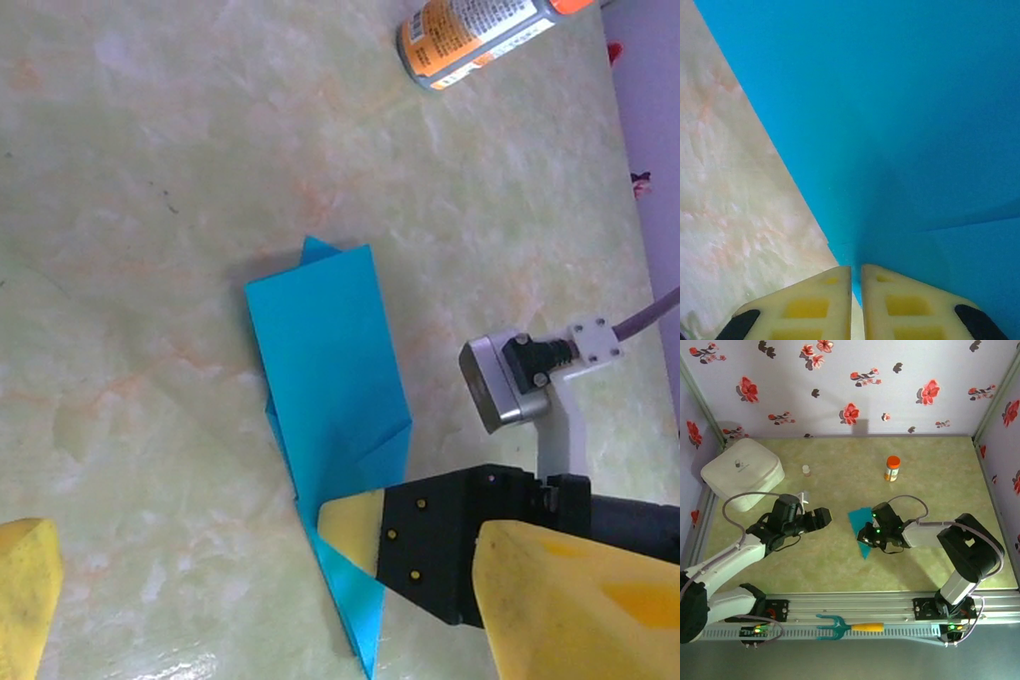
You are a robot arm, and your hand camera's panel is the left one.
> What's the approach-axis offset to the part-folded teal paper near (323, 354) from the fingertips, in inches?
Something like 6.5 in.
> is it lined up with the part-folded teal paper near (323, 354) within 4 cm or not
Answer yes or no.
No.
